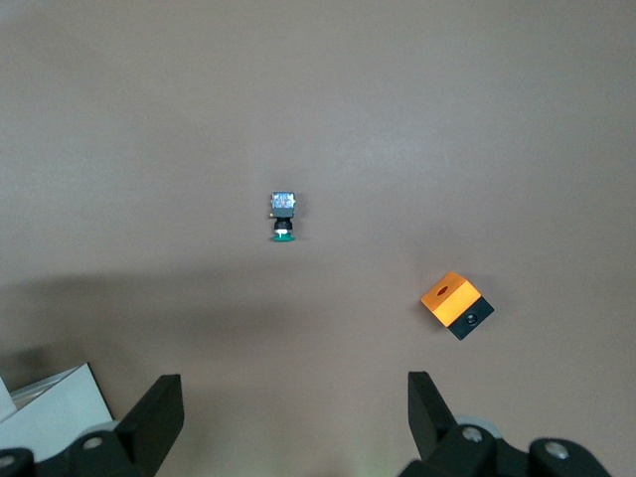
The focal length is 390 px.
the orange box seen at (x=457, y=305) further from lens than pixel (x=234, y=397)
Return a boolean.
False
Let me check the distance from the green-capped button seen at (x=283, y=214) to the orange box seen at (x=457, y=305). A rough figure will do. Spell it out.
Three hundred millimetres
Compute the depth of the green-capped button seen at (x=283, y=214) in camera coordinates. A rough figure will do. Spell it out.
Six hundred twelve millimetres
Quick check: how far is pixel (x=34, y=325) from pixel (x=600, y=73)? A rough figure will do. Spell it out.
One thousand twenty-eight millimetres
